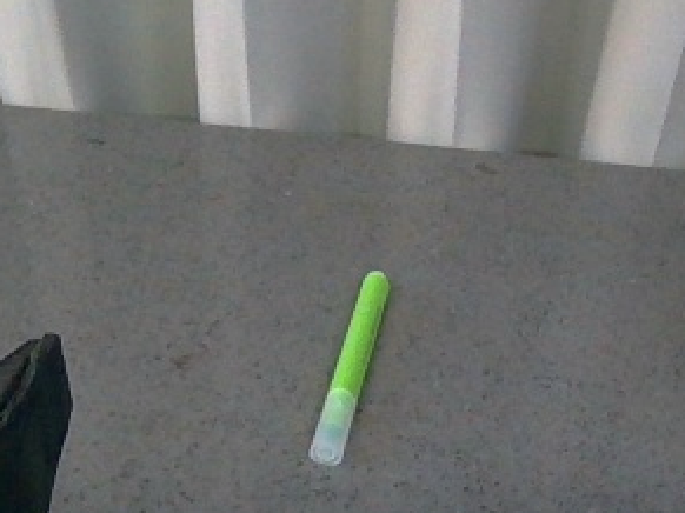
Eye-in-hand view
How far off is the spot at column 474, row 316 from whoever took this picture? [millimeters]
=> approx. 534mm
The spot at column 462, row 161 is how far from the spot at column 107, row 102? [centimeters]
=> approx. 28.2cm
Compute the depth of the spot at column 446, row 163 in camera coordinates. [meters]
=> approx. 0.670m
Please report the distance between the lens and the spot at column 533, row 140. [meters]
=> approx. 0.710m
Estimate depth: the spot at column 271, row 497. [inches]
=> approx. 16.9in
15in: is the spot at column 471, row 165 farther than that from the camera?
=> yes
